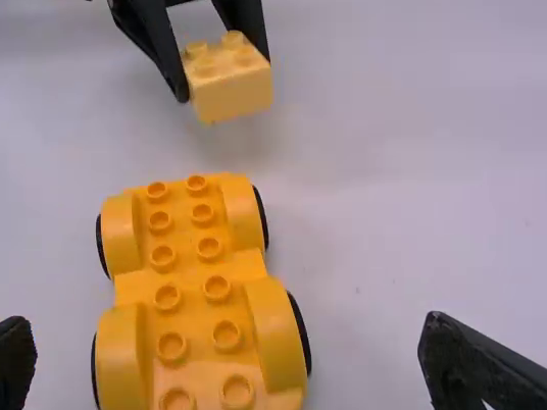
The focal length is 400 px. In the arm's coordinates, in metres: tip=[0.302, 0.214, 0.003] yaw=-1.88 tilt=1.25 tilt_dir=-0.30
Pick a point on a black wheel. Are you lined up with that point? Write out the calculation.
Black wheel: pixel (293, 302)
Where the gripper would land if lowered vertically: (230, 374)
Error right in the image ~ 0.020 m
Error up in the image ~ 0.022 m
Image right, in the arm's axes = (cos(yaw), sin(yaw)) = (cos(-1.88), sin(-1.88)) = (-0.304, -0.953)
Image up, in the arm's axes = (-sin(yaw), cos(yaw)) = (0.953, -0.304)
Move = error right * image right + error up * image up = 0.020 * (-0.304, -0.953) + 0.022 * (0.953, -0.304) = (0.015, -0.026) m
Goal = tip + move = (0.302, 0.214) + (0.015, -0.026) = (0.317, 0.188) m
Length of the move = sqrt(0.015**2 + (-0.026)**2) = 0.030 m
Lined up (within 0.02 m)? 0.030 >= 0.02, so no
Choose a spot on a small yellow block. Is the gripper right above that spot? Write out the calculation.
Small yellow block: pixel (229, 73)
Where the gripper would land if lowered vertically: (230, 374)
Error right in the image ~ 0.003 m
Error up in the image ~ 0.100 m
Image right, in the arm's axes = (cos(yaw), sin(yaw)) = (cos(-1.88), sin(-1.88)) = (-0.304, -0.953)
Image up, in the arm's axes = (-sin(yaw), cos(yaw)) = (0.953, -0.304)
Move = error right * image right + error up * image up = 0.003 * (-0.304, -0.953) + 0.100 * (0.953, -0.304) = (0.094, -0.033) m
Goal = tip + move = (0.302, 0.214) + (0.094, -0.033) = (0.396, 0.181) m
Length of the move = sqrt(0.094**2 + (-0.033)**2) = 0.100 m
Lined up (within 0.02 m)? 0.100 >= 0.02, so no
